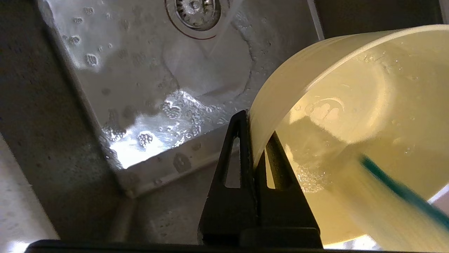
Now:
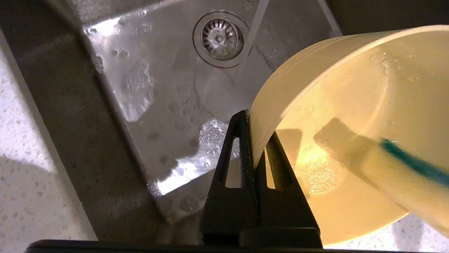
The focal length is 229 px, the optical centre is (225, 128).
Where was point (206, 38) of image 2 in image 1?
[180, 2]
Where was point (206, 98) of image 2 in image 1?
[175, 69]
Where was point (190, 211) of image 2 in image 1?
[154, 186]
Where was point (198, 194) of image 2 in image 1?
[163, 169]
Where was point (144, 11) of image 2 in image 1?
out of view
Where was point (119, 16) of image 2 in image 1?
out of view
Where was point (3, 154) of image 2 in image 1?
out of view
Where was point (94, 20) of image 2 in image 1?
out of view
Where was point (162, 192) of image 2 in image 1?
[124, 166]
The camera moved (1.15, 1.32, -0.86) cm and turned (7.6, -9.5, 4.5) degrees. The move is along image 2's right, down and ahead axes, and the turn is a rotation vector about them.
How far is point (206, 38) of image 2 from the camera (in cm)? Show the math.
In image 1: (180, 2)
Lens distortion: small
Without the rotation = (180, 2) rotated by (-7.6, 9.5, -4.5) degrees = (212, 43)
Shift in x = 212 - 206 = 6 px, too small to triangulate
Depth ≈ 44.3 cm
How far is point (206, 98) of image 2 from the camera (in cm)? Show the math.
In image 1: (175, 69)
Lens distortion: small
Without the rotation = (175, 69) rotated by (-7.6, 9.5, -4.5) degrees = (211, 104)
Shift in y = 104 - 98 = 6 px, too small to triangulate
Depth ≈ 42.9 cm
